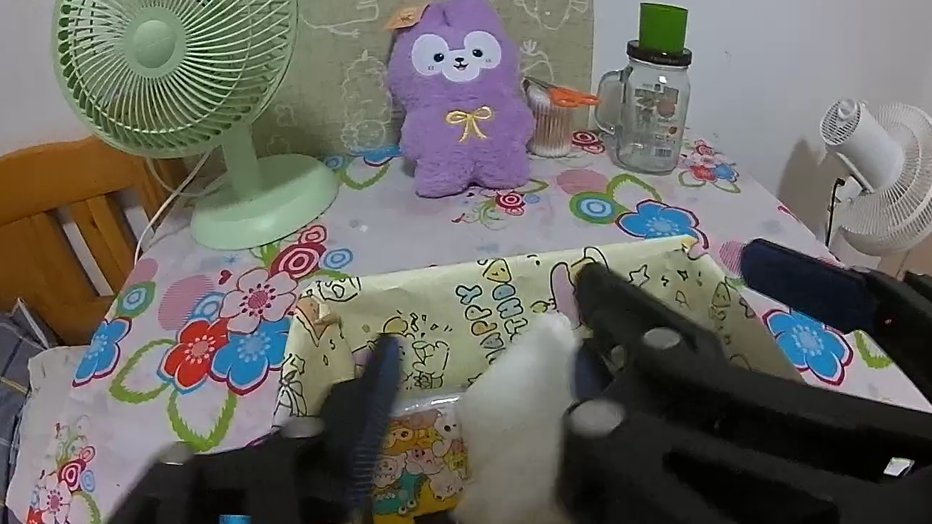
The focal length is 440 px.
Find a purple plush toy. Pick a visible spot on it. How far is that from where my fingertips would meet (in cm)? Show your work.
Where the fingertips would meet: pixel (482, 346), depth ~ 13.1 cm
Purple plush toy: pixel (453, 66), depth ~ 41.1 cm
Forward = object depth - fingertip depth = 41.1 - 13.1 = 28.0 cm
Right of the fingertips ~ -3.0 cm
Down from the fingertips ~ -19.8 cm
Straight-line distance = sqrt(forward**2 + right**2 + down**2) = sqrt(28.0**2 + (-3.0)**2 + (-19.8)**2) = 34.4 cm
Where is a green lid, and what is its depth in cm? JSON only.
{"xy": [663, 21], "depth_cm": 38.1}
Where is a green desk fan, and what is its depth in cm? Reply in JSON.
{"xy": [176, 8], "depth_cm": 21.8}
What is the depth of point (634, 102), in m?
0.435
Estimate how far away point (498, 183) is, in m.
0.439
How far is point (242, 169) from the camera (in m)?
0.397
